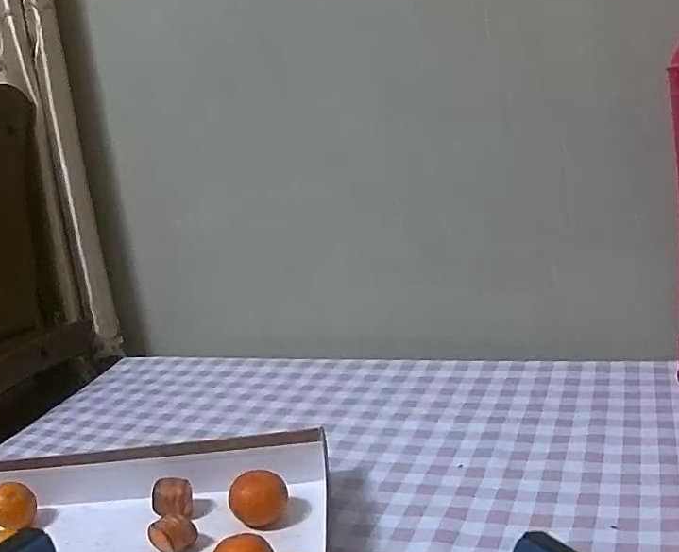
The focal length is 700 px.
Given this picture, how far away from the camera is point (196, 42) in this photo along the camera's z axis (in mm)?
816

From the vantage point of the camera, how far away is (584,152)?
2.217 feet

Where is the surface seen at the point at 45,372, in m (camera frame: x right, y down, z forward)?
(-0.374, 0.117, 0.838)

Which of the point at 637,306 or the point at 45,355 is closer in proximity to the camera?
the point at 637,306

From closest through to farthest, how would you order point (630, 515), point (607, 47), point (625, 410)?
point (630, 515) < point (625, 410) < point (607, 47)

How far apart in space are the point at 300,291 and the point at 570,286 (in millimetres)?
315

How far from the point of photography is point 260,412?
67.4 cm

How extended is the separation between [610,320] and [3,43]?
32.89 inches

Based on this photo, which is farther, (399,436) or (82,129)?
(82,129)

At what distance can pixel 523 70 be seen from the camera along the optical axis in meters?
0.680

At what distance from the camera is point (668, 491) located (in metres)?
0.434

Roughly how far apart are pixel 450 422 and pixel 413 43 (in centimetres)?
39.3

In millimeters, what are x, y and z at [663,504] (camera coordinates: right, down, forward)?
(222, 146, 423)

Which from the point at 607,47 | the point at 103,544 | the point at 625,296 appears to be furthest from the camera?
the point at 625,296

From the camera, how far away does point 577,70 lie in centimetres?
65.9

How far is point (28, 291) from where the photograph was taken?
33.69 inches

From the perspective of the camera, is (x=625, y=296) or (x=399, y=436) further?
(x=625, y=296)

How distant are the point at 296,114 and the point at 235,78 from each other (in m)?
0.090

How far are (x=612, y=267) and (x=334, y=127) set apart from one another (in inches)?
13.15

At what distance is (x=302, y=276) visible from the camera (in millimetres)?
833

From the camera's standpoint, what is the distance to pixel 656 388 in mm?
602

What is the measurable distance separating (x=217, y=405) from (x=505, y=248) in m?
0.342

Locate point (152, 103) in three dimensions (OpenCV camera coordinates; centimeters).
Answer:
(-23.3, -22.4, 86.0)
